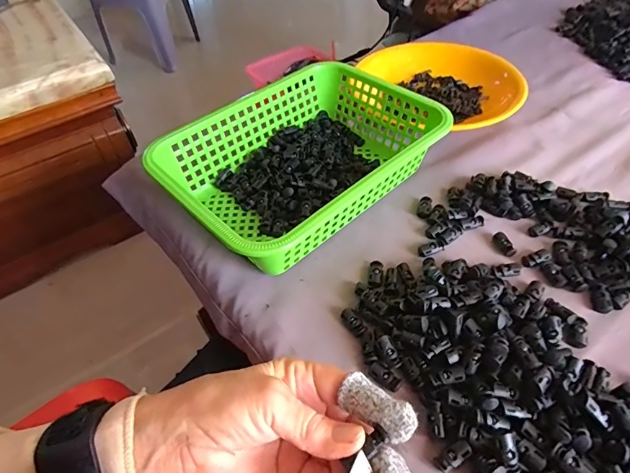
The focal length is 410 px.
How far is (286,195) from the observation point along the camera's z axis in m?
0.467

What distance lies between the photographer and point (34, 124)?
825mm

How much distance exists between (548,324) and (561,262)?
9.2 cm

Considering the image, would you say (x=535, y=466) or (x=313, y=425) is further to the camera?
(x=535, y=466)

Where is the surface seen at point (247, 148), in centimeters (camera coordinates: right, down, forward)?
(-8.6, -11.3, 52.3)

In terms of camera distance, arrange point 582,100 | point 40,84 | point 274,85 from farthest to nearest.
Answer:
1. point 40,84
2. point 582,100
3. point 274,85

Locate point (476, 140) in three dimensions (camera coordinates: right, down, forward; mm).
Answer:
(214, -126, 543)

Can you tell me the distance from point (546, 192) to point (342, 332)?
11.18 inches

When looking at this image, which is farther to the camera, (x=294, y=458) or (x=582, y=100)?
(x=582, y=100)

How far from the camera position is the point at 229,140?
49.9cm

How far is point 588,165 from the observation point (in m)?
0.510

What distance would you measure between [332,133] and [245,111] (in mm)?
124

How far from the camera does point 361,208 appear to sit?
0.450 meters

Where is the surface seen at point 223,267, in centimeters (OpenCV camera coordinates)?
(-9.4, 3.2, 42.1)

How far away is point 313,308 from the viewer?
38.6cm

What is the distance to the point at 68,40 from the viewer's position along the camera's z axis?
0.878 metres

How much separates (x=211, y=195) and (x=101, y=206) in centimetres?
67.1

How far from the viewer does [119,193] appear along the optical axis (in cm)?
52.6

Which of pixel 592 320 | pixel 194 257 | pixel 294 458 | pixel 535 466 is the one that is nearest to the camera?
pixel 294 458

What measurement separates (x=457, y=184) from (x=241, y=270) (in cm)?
27.9

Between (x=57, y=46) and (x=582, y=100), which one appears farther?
(x=57, y=46)

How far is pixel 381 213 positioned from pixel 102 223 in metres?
0.863

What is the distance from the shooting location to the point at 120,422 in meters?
0.223
